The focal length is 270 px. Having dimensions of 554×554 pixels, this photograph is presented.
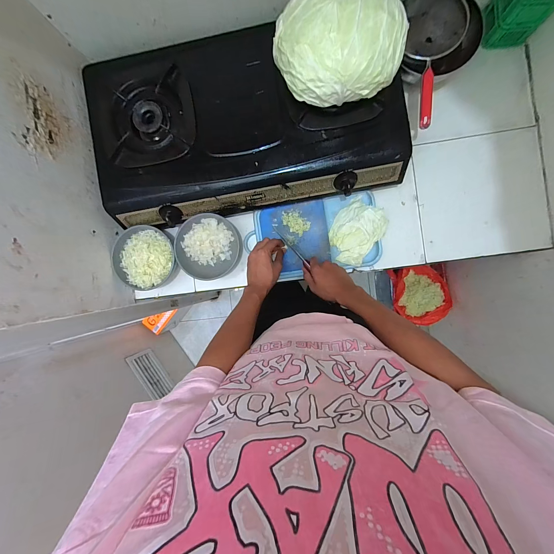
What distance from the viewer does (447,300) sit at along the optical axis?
3.597 ft

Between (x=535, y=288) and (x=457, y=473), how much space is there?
78.1 cm

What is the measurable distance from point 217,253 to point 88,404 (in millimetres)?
719

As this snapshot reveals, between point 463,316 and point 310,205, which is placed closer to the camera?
point 310,205

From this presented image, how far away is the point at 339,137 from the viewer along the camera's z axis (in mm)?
580

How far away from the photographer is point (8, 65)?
1.546ft

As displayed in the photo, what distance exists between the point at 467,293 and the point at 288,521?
1.100 meters

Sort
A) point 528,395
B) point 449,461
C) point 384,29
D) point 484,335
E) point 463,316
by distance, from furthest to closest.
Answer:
point 463,316 > point 484,335 > point 528,395 > point 384,29 > point 449,461

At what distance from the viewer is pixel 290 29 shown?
46.6cm

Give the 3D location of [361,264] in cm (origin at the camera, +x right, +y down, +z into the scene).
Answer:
(21.2, -3.1, 67.1)

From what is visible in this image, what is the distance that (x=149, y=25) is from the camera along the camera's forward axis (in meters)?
0.618

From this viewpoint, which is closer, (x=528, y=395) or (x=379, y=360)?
(x=379, y=360)

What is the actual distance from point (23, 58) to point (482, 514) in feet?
2.954

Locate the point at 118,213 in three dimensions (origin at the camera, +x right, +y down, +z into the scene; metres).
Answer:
(-0.378, -0.151, 0.634)

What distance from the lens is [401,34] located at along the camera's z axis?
1.494 ft

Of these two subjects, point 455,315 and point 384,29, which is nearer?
point 384,29

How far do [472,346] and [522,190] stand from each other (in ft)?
1.891

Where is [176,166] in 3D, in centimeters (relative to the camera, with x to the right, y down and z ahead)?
(-22.6, -25.0, 60.3)

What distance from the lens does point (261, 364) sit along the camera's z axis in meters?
0.384

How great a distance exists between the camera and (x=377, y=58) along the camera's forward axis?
0.456 metres

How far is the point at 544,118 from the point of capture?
651 millimetres

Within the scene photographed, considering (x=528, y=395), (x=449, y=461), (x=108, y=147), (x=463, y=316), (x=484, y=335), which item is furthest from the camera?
(x=463, y=316)

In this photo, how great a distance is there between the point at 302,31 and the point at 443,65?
0.435 meters
